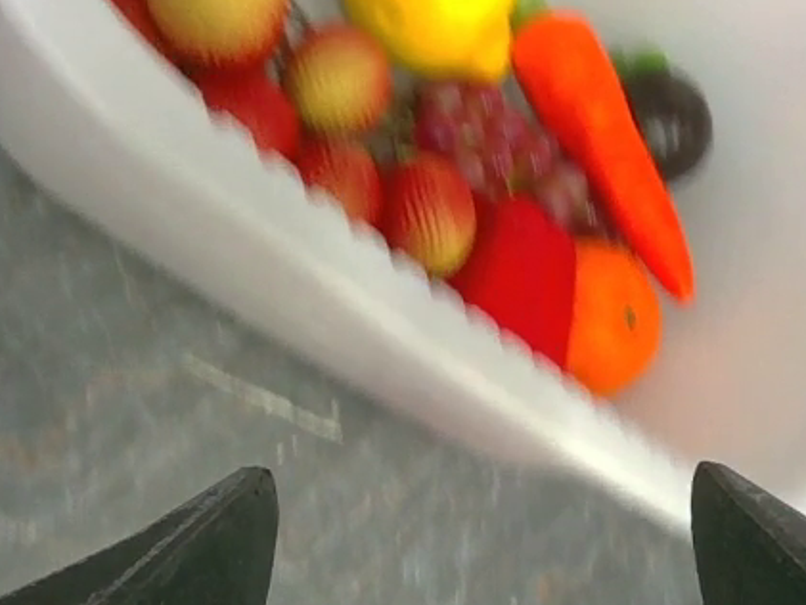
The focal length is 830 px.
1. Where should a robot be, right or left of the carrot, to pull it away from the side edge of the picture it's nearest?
Left.
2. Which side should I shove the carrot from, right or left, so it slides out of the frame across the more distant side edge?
Right.
